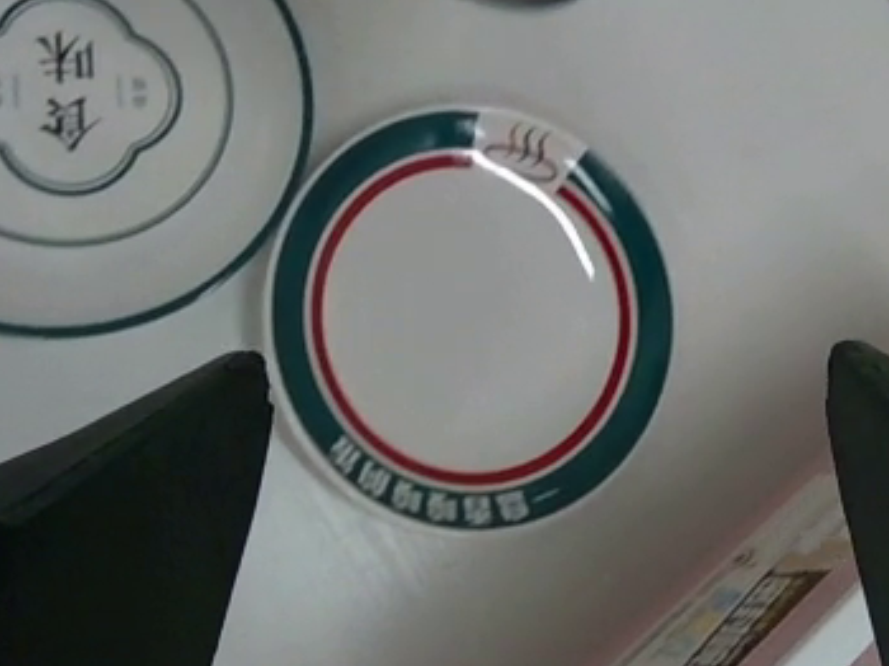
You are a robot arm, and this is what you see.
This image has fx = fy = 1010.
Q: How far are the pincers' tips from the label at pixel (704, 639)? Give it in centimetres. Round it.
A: 26
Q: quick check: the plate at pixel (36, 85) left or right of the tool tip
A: left
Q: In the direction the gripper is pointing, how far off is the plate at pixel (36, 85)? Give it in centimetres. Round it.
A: 20
